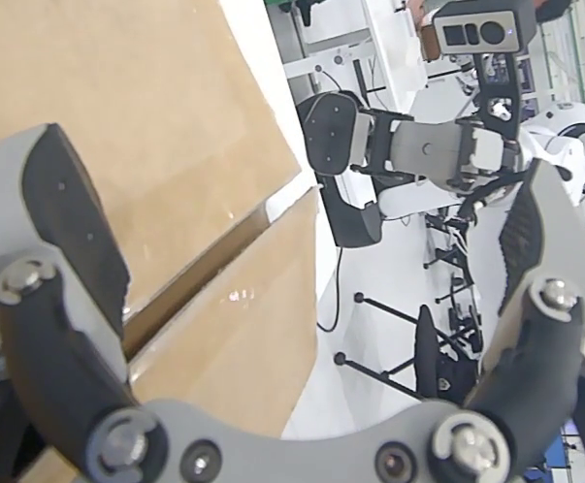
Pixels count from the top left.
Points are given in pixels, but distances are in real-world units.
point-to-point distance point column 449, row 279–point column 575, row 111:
3.51 metres
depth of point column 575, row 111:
1.68 metres
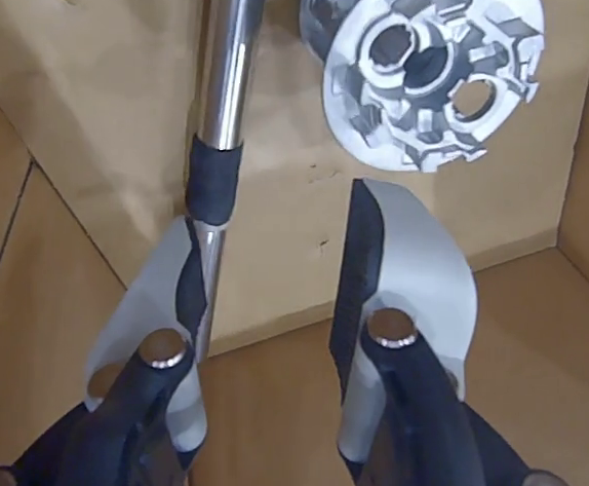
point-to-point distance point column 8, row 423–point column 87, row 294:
0.06 metres
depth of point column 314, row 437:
0.23 metres
